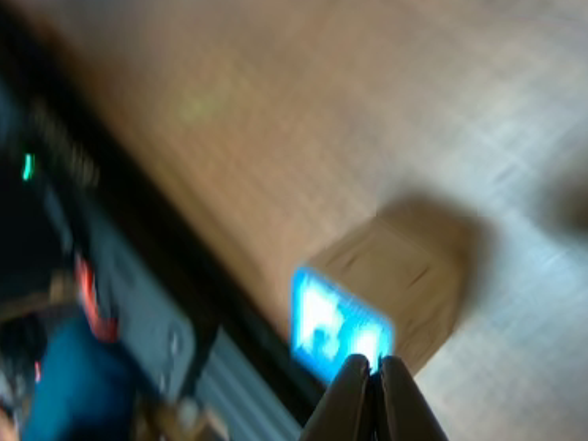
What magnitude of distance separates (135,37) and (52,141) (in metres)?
0.06

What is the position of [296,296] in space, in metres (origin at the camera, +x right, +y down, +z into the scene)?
(0.001, 0.018, 0.127)

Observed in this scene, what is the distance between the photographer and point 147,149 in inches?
8.89

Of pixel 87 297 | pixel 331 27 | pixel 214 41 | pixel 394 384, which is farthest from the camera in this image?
pixel 87 297

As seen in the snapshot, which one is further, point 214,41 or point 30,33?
point 30,33

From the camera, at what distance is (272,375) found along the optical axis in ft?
0.64

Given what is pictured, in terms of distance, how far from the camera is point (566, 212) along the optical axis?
0.321 feet

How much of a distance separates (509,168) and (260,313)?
5.10 inches

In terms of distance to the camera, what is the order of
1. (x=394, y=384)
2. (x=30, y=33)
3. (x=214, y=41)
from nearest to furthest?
(x=394, y=384), (x=214, y=41), (x=30, y=33)

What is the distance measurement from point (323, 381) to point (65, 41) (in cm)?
18.7

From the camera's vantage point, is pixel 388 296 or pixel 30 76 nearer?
pixel 388 296

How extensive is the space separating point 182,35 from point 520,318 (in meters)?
0.14

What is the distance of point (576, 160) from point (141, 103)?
170 millimetres

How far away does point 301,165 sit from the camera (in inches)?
6.11

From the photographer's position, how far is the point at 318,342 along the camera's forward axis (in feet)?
0.42

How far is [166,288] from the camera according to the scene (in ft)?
0.65

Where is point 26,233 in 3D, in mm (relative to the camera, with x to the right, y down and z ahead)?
(-103, 5, 218)

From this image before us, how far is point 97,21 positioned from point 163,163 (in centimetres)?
6.2

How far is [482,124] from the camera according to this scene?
0.10 metres

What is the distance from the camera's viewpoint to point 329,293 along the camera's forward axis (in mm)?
118

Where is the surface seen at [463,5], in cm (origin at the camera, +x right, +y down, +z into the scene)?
(3.4, -4.3, 9.7)

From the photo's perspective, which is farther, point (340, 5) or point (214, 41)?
point (214, 41)

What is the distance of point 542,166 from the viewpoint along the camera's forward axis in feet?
0.32
